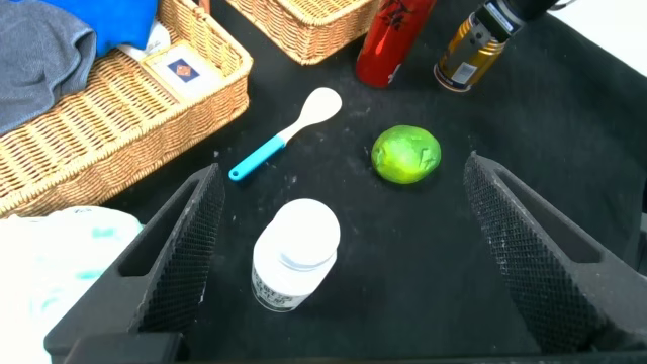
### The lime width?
7 cm

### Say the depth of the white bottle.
18 cm

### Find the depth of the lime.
35 cm

